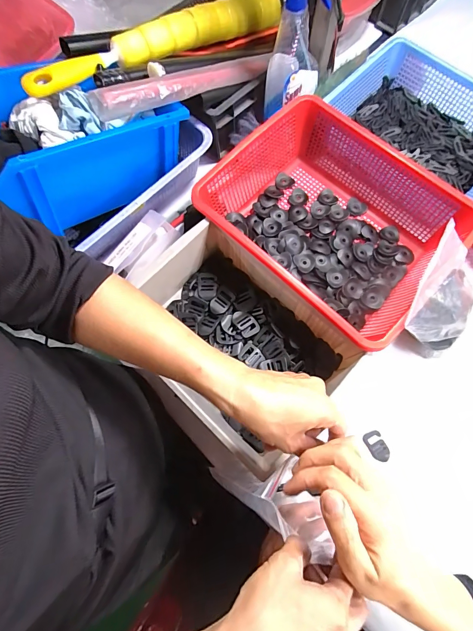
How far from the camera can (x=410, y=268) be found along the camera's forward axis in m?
0.543

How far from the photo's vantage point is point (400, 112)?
0.604m

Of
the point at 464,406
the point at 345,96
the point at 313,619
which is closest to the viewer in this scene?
the point at 313,619

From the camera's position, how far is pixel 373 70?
57.1 centimetres

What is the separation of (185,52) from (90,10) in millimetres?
277

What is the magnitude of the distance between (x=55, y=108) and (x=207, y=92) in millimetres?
229

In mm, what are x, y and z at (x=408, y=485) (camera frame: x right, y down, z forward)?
(232, 226, 460)

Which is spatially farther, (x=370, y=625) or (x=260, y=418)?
(x=370, y=625)

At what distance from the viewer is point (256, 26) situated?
624 millimetres

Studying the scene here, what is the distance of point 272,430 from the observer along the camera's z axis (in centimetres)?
28.0

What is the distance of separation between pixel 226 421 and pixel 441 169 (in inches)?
22.47

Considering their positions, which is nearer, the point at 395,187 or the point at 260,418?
the point at 260,418

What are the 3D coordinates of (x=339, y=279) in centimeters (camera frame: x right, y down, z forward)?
(16.7, -5.9, 52.9)

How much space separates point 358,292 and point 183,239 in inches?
11.18

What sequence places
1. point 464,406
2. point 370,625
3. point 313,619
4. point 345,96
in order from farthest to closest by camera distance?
1. point 345,96
2. point 464,406
3. point 370,625
4. point 313,619

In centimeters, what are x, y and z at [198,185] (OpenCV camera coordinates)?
(-5.3, -18.7, 46.6)

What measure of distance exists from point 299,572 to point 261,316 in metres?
0.315

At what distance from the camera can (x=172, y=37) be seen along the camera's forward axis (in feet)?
1.670

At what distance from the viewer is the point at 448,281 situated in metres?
0.418

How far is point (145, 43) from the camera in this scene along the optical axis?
49.6cm

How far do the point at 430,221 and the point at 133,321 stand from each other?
19.24 inches

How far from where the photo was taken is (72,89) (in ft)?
1.559

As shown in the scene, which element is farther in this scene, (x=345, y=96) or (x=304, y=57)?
(x=345, y=96)
